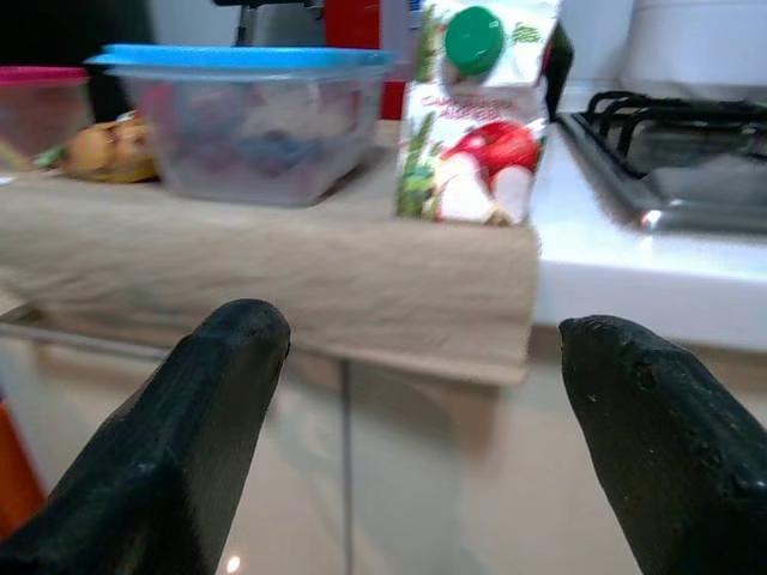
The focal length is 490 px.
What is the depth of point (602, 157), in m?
0.401
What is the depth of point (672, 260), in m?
0.237
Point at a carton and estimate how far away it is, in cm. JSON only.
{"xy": [472, 114], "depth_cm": 24.9}
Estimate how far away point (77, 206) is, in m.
0.290
